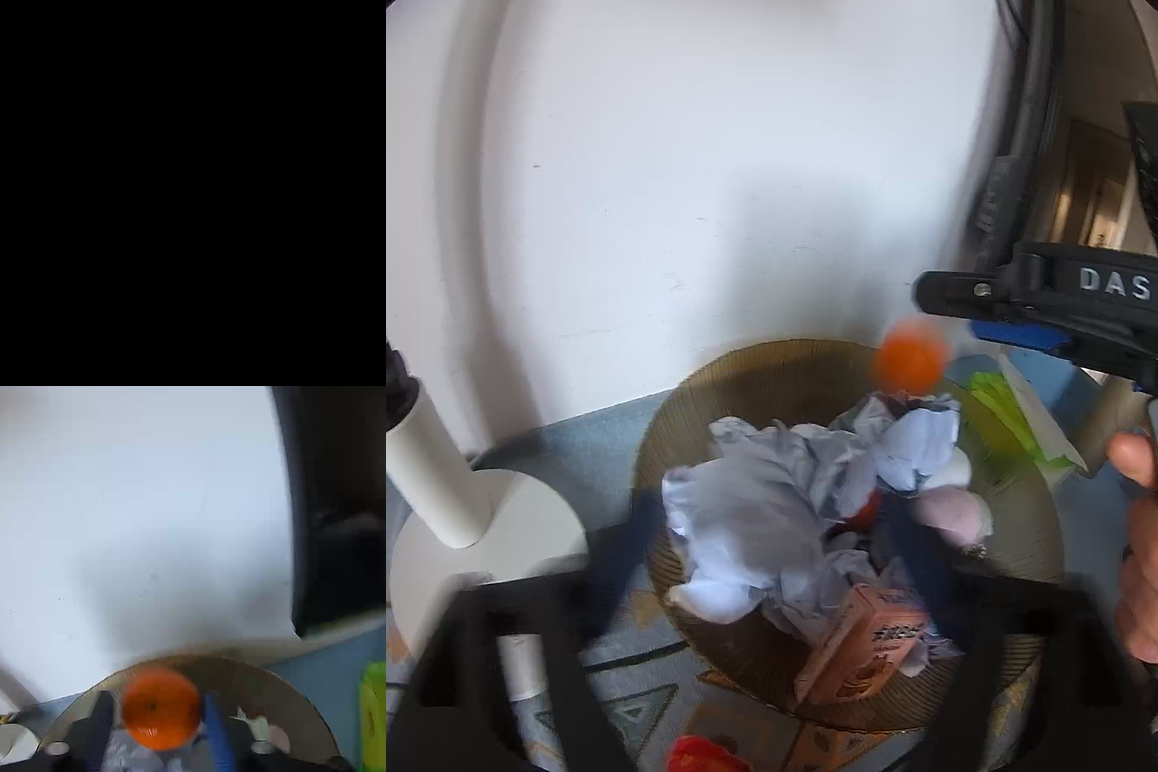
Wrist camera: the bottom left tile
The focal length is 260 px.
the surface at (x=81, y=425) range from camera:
14 centimeters
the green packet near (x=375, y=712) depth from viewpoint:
17 centimeters
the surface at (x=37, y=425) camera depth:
13 centimeters
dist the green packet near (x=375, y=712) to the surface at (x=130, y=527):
26 centimeters
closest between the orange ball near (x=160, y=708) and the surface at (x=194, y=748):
the orange ball near (x=160, y=708)
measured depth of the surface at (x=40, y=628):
22 centimeters
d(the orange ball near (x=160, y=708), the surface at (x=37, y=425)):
18 centimeters
